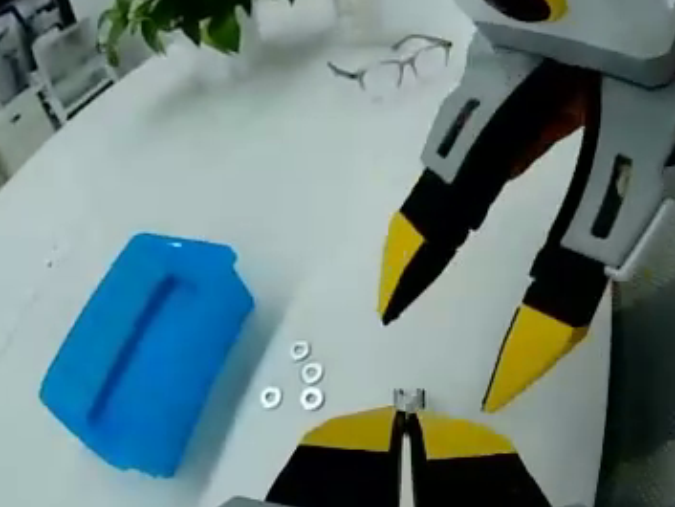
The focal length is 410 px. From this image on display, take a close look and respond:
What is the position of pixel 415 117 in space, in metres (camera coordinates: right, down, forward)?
(0.084, -0.149, 0.419)

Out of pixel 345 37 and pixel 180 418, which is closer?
pixel 180 418

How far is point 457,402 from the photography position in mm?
216

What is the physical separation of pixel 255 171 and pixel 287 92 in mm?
186

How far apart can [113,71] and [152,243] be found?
261.5 cm

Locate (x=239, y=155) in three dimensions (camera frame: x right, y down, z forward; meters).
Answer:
(-0.117, -0.111, 0.458)

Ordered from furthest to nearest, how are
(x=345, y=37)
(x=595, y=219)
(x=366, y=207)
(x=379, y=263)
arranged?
(x=345, y=37) > (x=366, y=207) > (x=379, y=263) > (x=595, y=219)

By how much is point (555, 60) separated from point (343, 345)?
0.208 metres

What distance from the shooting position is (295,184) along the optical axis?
0.392 m

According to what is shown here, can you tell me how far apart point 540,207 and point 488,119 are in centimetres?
19.0

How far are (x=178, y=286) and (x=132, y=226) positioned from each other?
0.469 feet

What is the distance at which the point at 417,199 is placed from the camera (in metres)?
0.155

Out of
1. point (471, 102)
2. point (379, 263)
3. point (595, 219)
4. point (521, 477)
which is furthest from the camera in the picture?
point (379, 263)

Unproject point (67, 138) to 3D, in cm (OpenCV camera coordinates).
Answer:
(-63.2, -23.4, 75.1)

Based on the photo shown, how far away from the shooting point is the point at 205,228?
15.13 inches

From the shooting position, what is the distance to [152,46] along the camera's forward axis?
1.947ft

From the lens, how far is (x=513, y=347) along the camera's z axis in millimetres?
125

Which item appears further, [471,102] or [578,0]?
[471,102]

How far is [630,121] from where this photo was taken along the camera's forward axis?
3.63 inches

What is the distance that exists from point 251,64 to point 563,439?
0.724 metres

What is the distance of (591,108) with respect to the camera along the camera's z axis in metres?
0.104

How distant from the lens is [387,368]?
0.244m

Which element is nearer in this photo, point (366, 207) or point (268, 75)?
point (366, 207)
